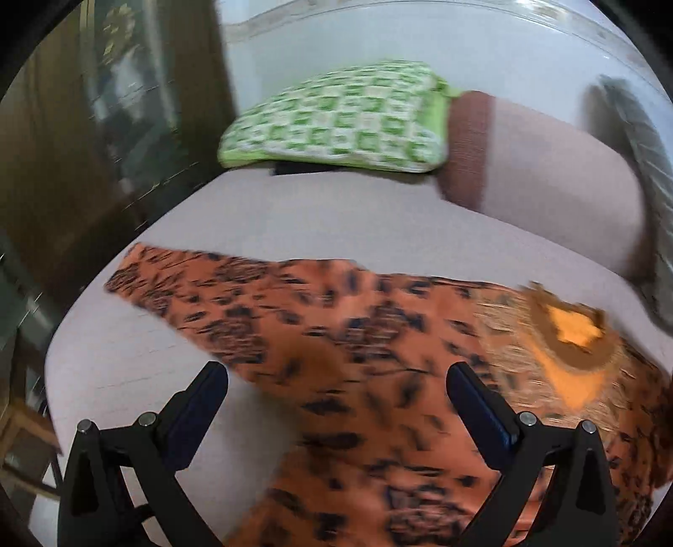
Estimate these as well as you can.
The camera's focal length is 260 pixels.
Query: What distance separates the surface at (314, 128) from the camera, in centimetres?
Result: 37.2 centimetres
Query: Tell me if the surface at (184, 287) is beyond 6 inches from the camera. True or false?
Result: True
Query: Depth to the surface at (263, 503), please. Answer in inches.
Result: 5.3 inches
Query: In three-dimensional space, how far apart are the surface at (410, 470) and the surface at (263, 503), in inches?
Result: 4.3 inches
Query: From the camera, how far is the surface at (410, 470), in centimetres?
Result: 14.3 centimetres
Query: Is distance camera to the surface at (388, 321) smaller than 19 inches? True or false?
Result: True
